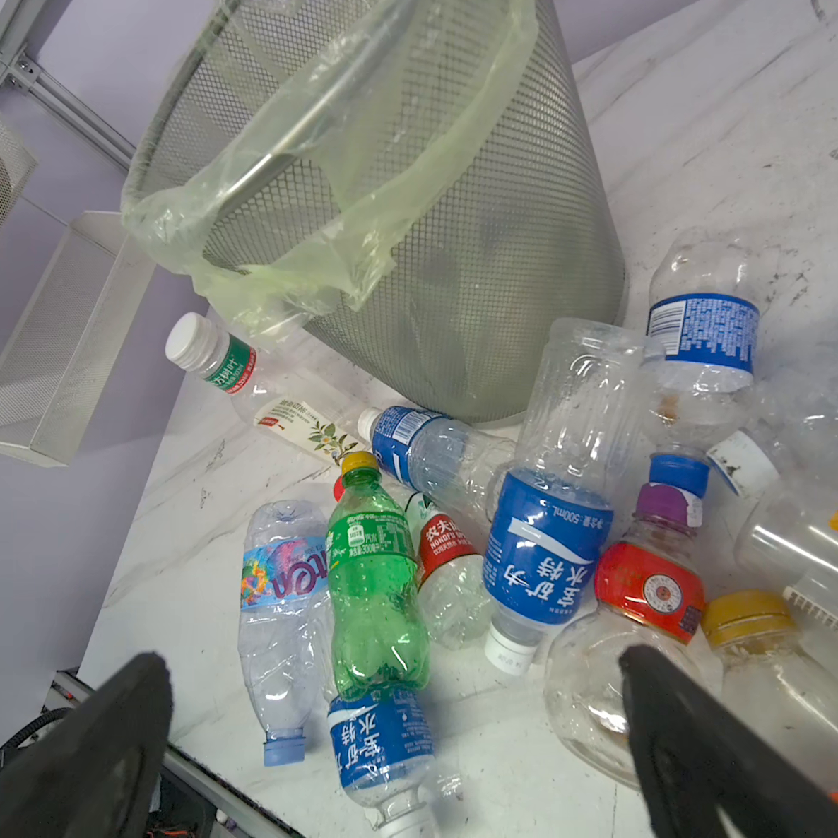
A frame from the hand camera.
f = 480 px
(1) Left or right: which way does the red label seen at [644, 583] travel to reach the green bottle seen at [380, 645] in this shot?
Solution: left
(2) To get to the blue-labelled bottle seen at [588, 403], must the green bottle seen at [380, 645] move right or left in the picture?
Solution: right
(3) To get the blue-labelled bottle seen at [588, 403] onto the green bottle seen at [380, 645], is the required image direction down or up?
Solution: down
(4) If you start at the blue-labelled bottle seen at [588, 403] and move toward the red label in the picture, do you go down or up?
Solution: down
